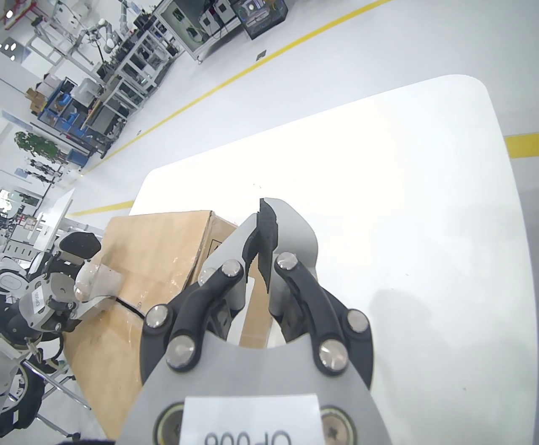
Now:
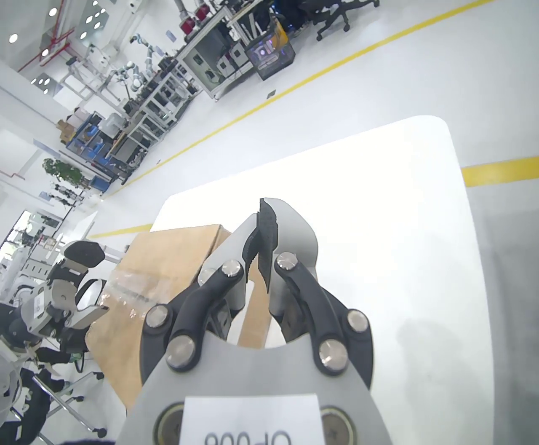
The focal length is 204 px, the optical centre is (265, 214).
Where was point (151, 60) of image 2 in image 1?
[125, 16]
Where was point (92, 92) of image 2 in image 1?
[62, 55]
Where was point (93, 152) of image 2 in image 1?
[67, 123]
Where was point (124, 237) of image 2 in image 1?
[106, 215]
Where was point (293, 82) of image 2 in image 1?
[286, 41]
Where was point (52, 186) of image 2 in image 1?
[27, 161]
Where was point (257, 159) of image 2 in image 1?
[247, 128]
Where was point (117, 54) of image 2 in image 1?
[89, 13]
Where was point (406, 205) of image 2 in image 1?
[439, 182]
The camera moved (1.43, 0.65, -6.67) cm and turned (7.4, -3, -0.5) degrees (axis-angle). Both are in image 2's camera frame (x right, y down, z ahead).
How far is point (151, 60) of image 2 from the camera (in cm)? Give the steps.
In image 1: (125, 16)
Lens distortion: too large to triangulate
Depth ≈ 439.7 cm
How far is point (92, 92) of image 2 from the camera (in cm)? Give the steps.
In image 1: (62, 55)
Lens distortion: too large to triangulate
Depth ≈ 453.7 cm
